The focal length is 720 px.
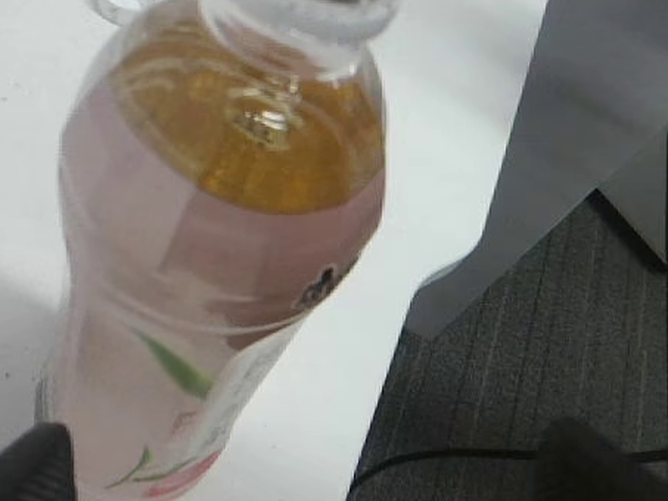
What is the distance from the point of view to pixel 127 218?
0.410ft

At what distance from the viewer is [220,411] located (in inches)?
7.39

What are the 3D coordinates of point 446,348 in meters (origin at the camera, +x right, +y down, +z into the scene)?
(0.169, 0.149, 1.112)

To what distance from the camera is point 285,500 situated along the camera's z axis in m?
0.269

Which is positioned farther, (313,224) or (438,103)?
(438,103)

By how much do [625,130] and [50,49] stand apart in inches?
19.89

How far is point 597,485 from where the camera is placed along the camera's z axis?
9.5 cm

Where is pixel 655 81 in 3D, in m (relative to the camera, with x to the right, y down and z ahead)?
(0.263, -0.139, 0.621)

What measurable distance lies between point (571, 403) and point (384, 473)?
345 mm

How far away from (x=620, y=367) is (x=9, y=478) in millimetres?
1244

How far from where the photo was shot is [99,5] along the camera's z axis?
1.239ft

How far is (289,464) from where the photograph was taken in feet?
0.909

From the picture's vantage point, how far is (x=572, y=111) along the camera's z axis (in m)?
0.676

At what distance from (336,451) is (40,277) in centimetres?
13.7

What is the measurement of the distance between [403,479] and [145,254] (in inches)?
36.02

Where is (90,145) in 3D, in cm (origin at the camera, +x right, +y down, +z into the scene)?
(-4.3, -1.9, 12.6)

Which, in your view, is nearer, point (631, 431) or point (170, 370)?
point (170, 370)

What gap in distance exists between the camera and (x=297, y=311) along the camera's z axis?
146mm

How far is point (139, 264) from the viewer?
13.0cm

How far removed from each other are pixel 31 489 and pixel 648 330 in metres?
1.329

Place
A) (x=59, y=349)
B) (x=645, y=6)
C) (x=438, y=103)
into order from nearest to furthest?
(x=59, y=349) → (x=438, y=103) → (x=645, y=6)

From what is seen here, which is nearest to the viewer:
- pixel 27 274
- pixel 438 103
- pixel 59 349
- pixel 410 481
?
pixel 59 349

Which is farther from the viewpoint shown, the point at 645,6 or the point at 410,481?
the point at 410,481
